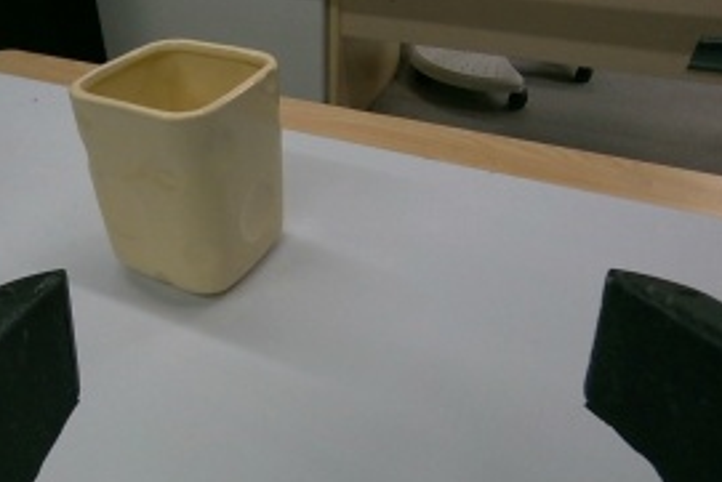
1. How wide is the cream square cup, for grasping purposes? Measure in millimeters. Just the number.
95
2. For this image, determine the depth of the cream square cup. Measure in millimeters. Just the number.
259
